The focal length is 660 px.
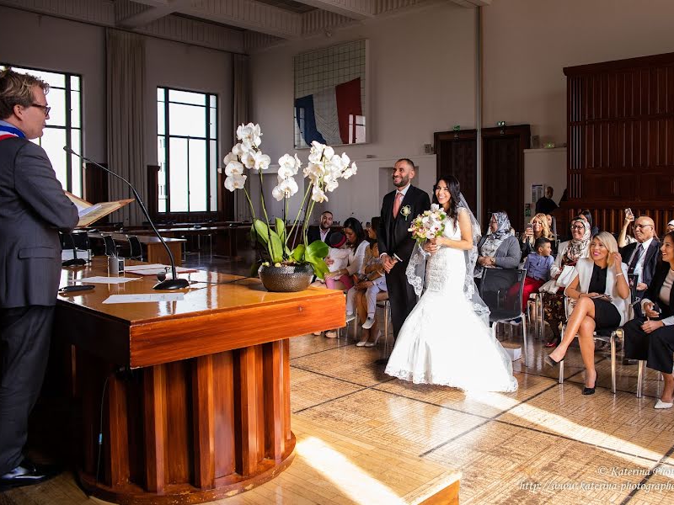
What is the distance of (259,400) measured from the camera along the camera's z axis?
8.90 ft

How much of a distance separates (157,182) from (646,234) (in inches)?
526

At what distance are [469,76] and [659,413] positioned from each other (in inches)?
392

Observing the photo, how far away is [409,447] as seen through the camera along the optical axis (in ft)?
11.9

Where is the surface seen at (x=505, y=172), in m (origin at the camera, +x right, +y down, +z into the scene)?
(3.31, -1.56, 12.85)

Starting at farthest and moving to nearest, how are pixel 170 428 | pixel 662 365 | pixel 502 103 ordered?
pixel 502 103, pixel 662 365, pixel 170 428

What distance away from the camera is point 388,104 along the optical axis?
48.1ft

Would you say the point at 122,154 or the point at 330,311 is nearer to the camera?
the point at 330,311

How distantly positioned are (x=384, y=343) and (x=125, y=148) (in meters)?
11.7

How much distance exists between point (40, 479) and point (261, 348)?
1.02 meters

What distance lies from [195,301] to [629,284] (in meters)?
4.12

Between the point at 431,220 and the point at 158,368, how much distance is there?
2834mm

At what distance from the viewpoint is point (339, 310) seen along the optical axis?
287 cm

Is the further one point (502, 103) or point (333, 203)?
point (333, 203)

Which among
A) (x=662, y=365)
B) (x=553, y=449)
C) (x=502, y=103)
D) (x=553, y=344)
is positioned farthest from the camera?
(x=502, y=103)

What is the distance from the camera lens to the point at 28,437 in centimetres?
313

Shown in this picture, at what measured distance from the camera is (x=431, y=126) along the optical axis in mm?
13826

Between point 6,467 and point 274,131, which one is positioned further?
point 274,131

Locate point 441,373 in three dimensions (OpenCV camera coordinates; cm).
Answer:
(74, 86, 468)

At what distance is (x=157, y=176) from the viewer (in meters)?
16.9

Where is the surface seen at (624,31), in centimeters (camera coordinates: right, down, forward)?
(477, -367, 1088)

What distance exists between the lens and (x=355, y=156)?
15.5 meters

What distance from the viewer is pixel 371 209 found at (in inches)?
596
